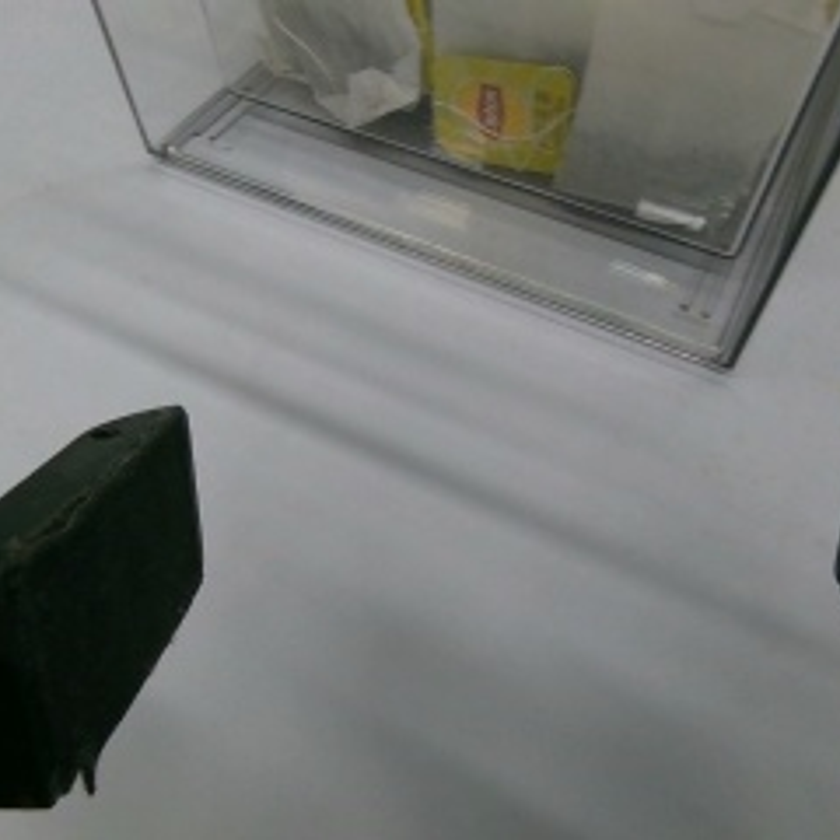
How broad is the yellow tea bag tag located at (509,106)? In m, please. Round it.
roughly 0.03 metres
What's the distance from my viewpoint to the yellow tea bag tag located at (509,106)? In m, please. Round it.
roughly 0.17 metres
